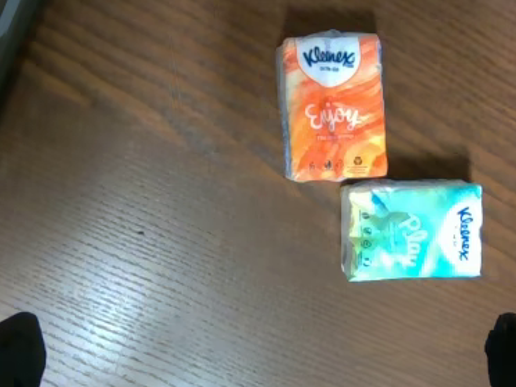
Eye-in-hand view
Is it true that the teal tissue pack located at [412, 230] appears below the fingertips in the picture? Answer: No
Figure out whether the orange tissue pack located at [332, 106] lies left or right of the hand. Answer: Right
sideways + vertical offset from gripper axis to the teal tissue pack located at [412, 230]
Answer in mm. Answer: Right 81 mm and down 56 mm
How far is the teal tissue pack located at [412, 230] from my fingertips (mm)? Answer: Roughly 165 mm
